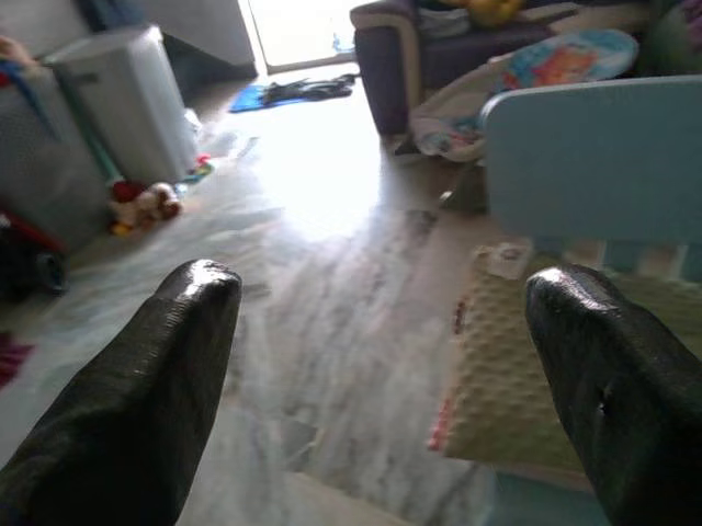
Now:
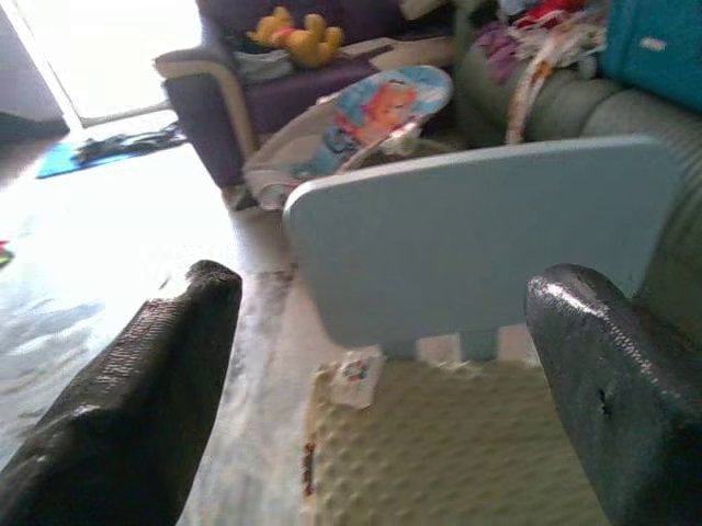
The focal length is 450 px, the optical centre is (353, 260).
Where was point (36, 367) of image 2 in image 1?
[225, 252]
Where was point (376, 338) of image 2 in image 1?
[532, 231]
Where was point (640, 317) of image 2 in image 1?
on the gripper
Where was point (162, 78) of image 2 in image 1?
[353, 29]
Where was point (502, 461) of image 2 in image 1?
hidden
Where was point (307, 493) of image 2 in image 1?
[455, 333]
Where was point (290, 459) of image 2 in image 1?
[414, 357]
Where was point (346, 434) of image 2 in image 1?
[495, 295]
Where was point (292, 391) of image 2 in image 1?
[425, 308]
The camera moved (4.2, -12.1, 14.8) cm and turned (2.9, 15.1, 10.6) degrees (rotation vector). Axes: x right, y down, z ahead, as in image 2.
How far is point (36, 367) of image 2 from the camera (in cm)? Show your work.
Match in image 1: (225, 252)
Lens distortion: small
Corrected for the turn = (225, 252) rotated by (-2.9, -15.1, -10.6) degrees = (86, 314)
Disparity in y = 314 - 367 = -53 px
Pixels from centre = 314 - 260 = 54 px
Depth = (focal length * move down - pixels from centre * move ahead) / disparity = (450 * (-12.1) - 54 * 14.8) / (-53) = (-5445 - 799.2) / (-53) = -6244.2 / (-53) = 117.8 cm
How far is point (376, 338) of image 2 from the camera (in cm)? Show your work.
Match in image 1: (532, 231)
Lens distortion: small
Corrected for the turn = (532, 231) rotated by (-2.9, -15.1, -10.6) degrees = (400, 235)
Disparity in y = 235 - 338 = -103 px
Pixels from centre = 235 - 260 = -25 px
Depth = (focal length * move down - pixels from centre * move ahead) / disparity = (450 * (-12.1) - (-25) * 14.8) / (-103) = (-5445 - (-370)) / (-103) = -5075 / (-103) = 49.3 cm
